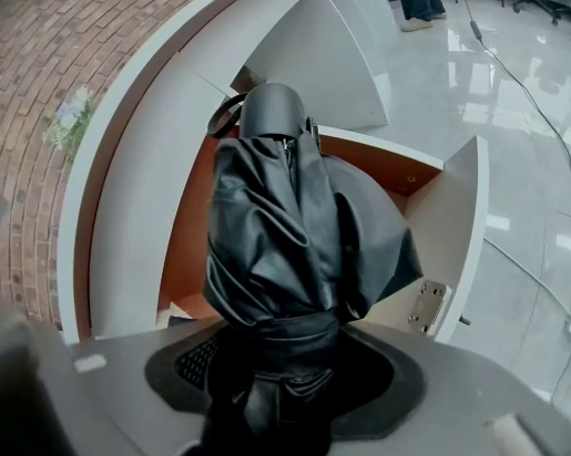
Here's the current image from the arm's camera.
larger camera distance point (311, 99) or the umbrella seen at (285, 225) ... Point (311, 99)
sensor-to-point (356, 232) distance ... 69 millimetres
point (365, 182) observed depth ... 77 millimetres
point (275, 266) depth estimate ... 69 millimetres
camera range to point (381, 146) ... 156 millimetres
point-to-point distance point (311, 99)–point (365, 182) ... 881 millimetres
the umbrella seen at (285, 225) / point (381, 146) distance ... 160 millimetres
